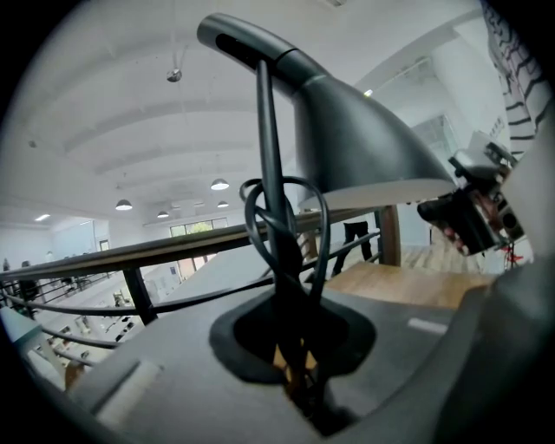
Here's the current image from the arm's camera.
Which sits further from the lens, the spot at x=178, y=119 or the spot at x=233, y=229?
A: the spot at x=178, y=119
B: the spot at x=233, y=229
-> A
How far off is the spot at x=341, y=276 from whoever took this picture?
A: 1.8 feet
B: 1.1 feet
C: 0.6 feet
-> A
Find the distance between the spot at x=238, y=111 and the camera.
A: 5.0 feet
B: 13.9 feet
C: 8.4 feet
D: 23.1 feet
-> C
How far from the camera would you say the spot at x=281, y=130 is?
A: 1.7 feet
B: 0.8 feet
C: 7.7 feet
D: 3.6 feet
-> C
The spot at x=341, y=276 is how far from the spot at x=281, y=130?
A: 2.0 feet
B: 9.1 feet
C: 0.9 feet
D: 4.3 feet
-> B
Depth estimate for the spot at x=225, y=192, please.
A: 19.3 feet
B: 4.3 feet
C: 2.0 feet
D: 9.1 feet
-> A
Looking at this photo, what's the depth of the spot at x=243, y=166?
A: 8.1 feet
B: 29.5 feet
C: 15.4 feet
-> C
How long would a straight line from the spot at x=233, y=229 to the spot at x=225, y=192 be?
A: 79.7 feet
B: 20.2 feet
C: 32.0 feet
D: 50.5 feet
-> B
